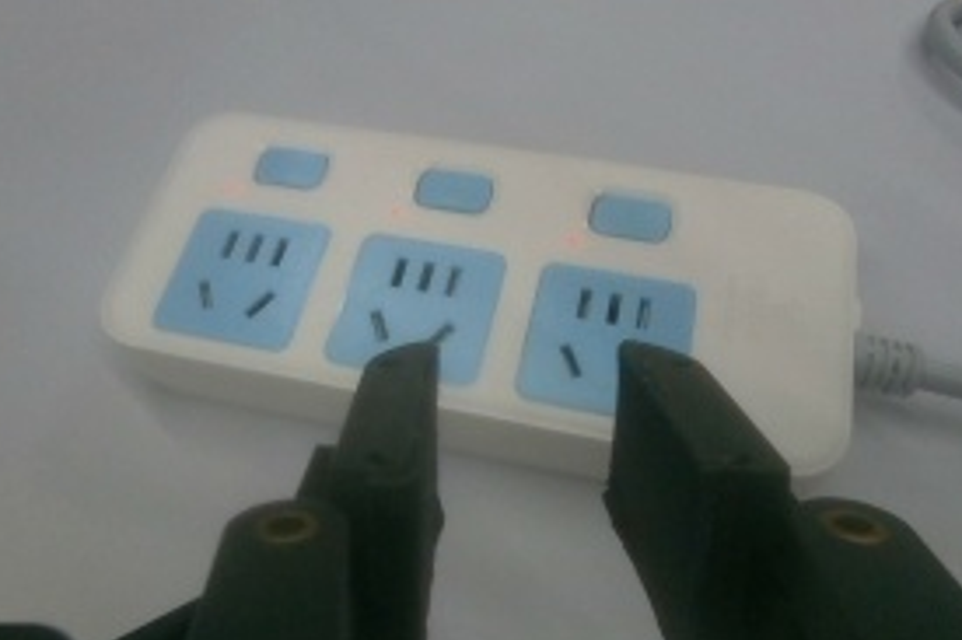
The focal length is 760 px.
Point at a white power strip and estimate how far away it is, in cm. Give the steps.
Location: (334, 243)
Endpoints: (132, 250), (852, 357)
Size in pixels = √((852 - 132)² + (357 - 250)²) = 728 px
Real size ≈ 16.5 cm
Depth = focal length · real size / size in pixels = 760 · 16.5 / 728 = 17.2 cm
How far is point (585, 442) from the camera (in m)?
0.157
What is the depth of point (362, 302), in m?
0.171
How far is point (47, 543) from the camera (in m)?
0.182
